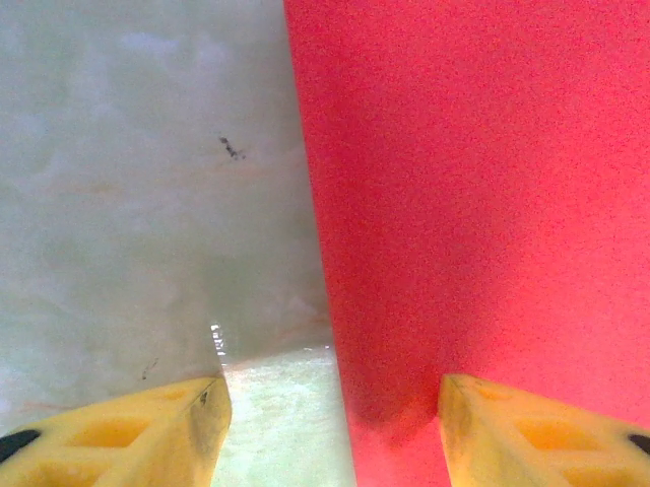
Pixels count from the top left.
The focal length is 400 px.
How far from the camera would you say the spot at [417, 432] is?
10.3 cm.
Guess how far the paper at [477, 203] is from the lens.
8.3 cm.
dist the spot at [639, 153] to the paper at [477, 203]?
3.7 cm.
need distance the spot at [478, 291] to the spot at [591, 29]
5.6 cm.
Give an estimate of the distance between the spot at [231, 307] and the spot at [433, 390].
5.4 cm.
Tell me if the spot at [591, 29] is beyond 5 cm from the camera.
Yes.
Find the distance between the spot at [231, 307] and the camera.
8.5 cm.
What's the camera depth reading for the spot at [303, 155]?
7.6 cm.
